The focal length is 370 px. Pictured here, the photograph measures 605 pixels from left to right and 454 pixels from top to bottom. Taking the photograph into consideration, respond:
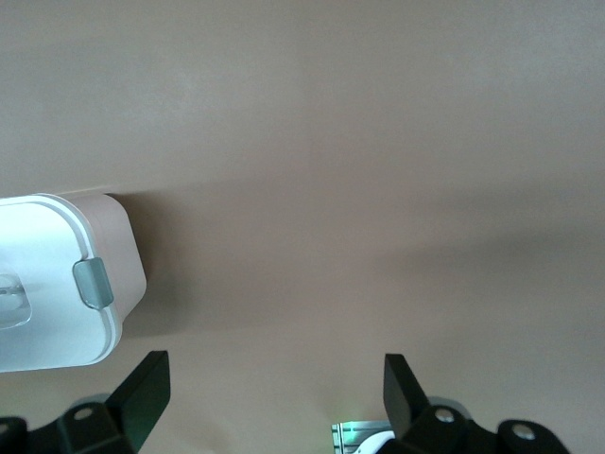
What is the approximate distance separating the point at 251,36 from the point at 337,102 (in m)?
0.152

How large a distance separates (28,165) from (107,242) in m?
0.228

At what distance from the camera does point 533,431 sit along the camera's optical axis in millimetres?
94

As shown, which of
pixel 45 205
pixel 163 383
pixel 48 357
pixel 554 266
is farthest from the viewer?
pixel 554 266

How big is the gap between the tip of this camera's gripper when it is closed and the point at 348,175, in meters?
0.423

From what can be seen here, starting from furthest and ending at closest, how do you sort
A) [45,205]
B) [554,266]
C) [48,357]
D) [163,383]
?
1. [554,266]
2. [48,357]
3. [45,205]
4. [163,383]

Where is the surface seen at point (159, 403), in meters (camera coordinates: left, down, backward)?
(0.056, 0.067, -0.140)

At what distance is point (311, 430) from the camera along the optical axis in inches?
27.29

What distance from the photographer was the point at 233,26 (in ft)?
1.671

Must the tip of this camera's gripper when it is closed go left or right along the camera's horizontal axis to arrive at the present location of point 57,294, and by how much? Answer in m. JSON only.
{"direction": "left", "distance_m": 0.313}

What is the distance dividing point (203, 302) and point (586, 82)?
66.5cm

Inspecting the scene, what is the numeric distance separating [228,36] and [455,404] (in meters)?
0.715

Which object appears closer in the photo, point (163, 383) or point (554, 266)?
point (163, 383)

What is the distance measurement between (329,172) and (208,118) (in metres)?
0.198

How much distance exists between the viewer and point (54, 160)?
0.580 m

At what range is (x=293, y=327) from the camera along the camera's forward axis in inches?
24.97

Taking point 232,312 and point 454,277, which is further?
point 232,312

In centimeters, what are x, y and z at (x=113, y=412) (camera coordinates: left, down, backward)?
(6.0, 5.8, -11.3)

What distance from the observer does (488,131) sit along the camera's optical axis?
20.66 inches

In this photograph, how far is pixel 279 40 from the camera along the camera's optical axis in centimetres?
51.0

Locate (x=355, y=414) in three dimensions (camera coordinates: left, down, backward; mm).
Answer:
(-95, 346, -676)

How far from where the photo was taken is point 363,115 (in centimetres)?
53.1

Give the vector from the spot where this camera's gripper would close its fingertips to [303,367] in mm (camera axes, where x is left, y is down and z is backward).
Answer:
(-9, 190, -491)

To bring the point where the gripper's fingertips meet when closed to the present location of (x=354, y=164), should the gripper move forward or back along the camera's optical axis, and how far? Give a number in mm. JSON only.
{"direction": "forward", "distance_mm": 387}

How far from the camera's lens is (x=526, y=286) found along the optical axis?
0.585 meters

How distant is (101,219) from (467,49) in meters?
0.553

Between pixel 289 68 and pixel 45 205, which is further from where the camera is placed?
pixel 289 68
